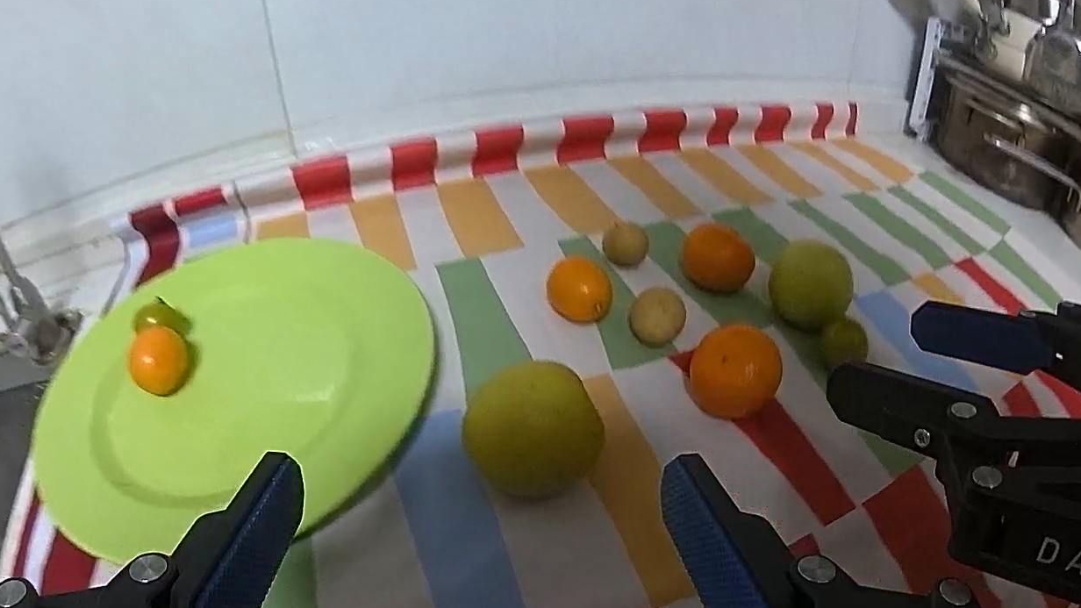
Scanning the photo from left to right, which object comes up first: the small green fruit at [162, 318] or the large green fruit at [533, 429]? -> The small green fruit
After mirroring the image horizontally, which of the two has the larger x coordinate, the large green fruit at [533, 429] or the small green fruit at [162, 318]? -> The small green fruit
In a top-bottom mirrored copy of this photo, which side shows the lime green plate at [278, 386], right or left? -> Left
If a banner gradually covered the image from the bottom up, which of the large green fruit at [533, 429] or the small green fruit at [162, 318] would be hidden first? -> The large green fruit
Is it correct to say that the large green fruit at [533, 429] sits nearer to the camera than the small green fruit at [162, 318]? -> Yes
